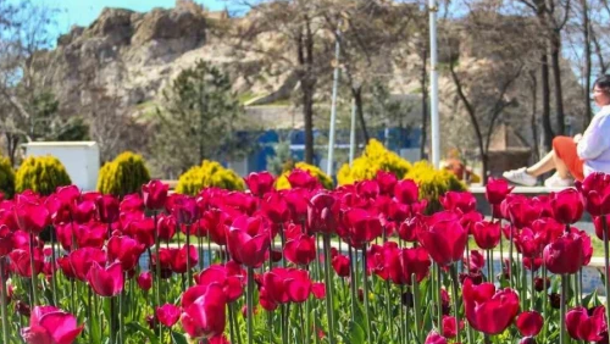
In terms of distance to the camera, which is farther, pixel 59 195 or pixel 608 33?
pixel 608 33

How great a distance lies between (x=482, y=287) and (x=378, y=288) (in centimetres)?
266

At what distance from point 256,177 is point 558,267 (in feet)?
8.26

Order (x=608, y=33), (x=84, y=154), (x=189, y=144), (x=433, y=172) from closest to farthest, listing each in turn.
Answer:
(x=433, y=172) < (x=84, y=154) < (x=608, y=33) < (x=189, y=144)

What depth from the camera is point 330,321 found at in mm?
2938

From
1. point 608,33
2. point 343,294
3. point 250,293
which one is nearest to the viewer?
point 250,293

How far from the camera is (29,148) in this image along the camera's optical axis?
21159mm

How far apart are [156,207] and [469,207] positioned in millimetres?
1443

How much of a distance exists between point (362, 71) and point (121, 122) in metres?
23.2

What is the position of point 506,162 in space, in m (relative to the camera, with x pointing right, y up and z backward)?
(10.58, 0.48, -49.08)

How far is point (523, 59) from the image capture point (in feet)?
98.0

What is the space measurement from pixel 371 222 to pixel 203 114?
48052mm

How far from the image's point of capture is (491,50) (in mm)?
30149

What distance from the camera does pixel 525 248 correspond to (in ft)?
11.0

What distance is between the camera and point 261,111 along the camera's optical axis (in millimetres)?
79570

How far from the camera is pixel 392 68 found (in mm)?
32845

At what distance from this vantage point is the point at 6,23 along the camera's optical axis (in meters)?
37.0

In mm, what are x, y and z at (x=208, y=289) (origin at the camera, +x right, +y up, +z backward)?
(-198, -241, -1929)

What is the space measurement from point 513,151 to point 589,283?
143 feet

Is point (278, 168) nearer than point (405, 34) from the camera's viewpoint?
No

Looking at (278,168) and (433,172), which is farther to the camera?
(278,168)

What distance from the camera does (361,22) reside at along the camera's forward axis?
30868 millimetres

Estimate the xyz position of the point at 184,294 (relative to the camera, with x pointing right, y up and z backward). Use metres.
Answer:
(-0.25, -0.26, -1.99)
